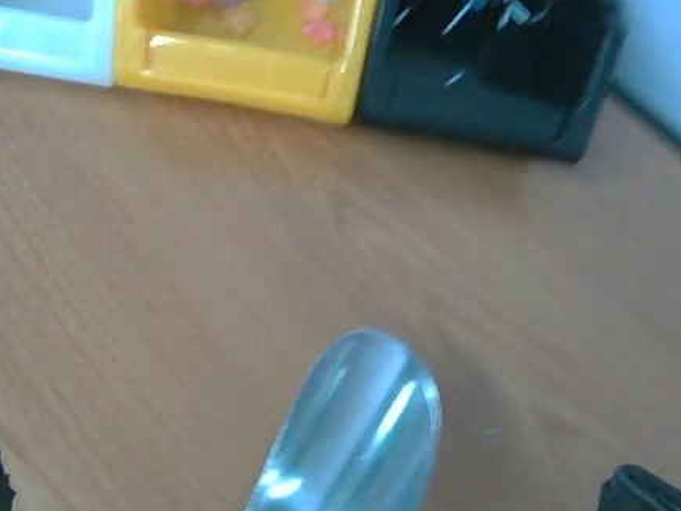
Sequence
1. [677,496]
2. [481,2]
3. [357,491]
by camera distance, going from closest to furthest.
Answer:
[677,496], [357,491], [481,2]

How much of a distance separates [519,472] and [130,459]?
0.541 ft

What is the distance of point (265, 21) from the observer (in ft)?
1.234

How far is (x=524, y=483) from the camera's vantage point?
0.267 metres

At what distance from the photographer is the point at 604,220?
1.138 ft

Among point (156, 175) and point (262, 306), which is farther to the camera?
point (156, 175)

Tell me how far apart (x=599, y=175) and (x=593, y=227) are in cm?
3.8

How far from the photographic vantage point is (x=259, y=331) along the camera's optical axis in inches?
11.03

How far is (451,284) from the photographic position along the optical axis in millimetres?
310

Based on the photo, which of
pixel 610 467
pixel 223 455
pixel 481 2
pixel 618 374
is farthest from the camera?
pixel 481 2

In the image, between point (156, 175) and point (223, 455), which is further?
point (156, 175)

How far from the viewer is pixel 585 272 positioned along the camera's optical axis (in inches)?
12.89

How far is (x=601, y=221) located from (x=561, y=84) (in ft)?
0.253

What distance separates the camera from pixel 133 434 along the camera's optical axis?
0.248 metres

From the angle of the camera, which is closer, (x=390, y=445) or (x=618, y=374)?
(x=390, y=445)

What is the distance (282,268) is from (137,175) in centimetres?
9.0

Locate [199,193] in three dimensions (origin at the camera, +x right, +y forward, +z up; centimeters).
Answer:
(-7.2, 31.2, 3.2)

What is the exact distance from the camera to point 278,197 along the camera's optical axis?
318mm

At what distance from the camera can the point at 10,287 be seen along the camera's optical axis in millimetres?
270

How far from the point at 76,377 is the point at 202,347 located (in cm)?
5.5

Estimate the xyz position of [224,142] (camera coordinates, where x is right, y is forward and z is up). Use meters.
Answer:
(-0.062, 0.330, 0.060)

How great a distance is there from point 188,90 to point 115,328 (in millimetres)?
122

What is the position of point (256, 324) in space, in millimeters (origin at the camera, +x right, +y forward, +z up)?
(-39, 282, -32)
